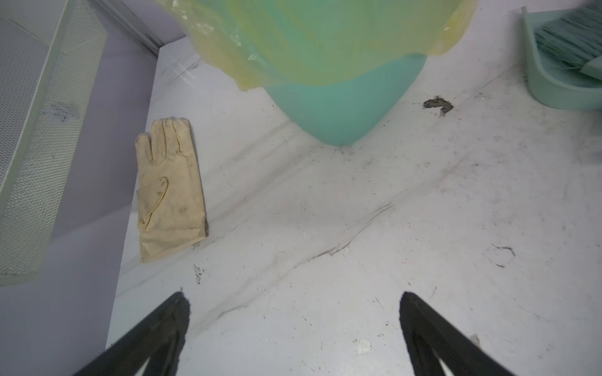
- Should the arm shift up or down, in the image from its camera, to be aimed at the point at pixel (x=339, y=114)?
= up
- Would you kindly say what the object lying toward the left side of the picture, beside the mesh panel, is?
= It is a cream-coloured work glove.
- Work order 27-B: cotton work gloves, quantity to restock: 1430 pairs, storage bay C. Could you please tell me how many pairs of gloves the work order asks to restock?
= 1430 pairs
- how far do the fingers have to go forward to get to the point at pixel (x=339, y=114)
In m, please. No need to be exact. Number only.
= 0.15
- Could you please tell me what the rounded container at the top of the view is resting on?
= It is resting on a white, marble-patterned surface with grey streaks.
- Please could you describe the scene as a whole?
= A pale, marble-patterned surface with some dark marks is seen from above, with two dark gripper fingers at the bottom edge. A green container with a yellowish translucent liner is at the top, and a cream glove lies to the left near a pale mesh object. Part of a green tray holding green items shows in the upper right corner.
